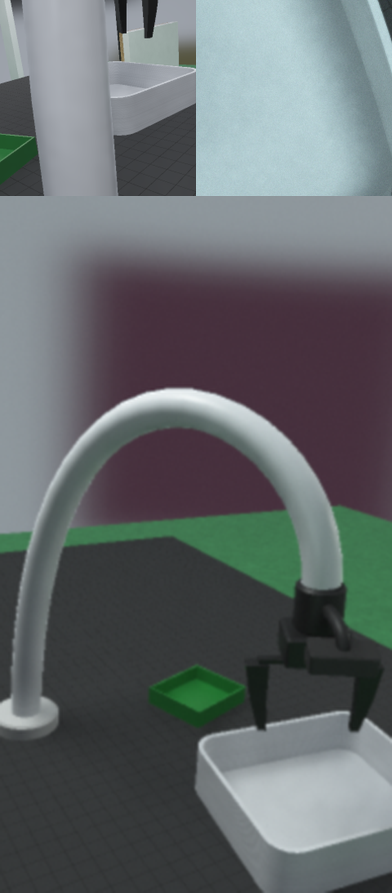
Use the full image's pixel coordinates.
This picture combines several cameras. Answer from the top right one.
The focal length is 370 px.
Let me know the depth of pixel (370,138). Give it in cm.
About 26.5 centimeters
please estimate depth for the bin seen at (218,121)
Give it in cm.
About 24.6 centimeters
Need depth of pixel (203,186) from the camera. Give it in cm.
About 25.9 centimeters
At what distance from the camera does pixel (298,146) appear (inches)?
About 10.2 inches
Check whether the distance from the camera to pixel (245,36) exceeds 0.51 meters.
No
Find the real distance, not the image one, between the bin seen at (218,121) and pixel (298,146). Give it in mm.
About 59 millimeters
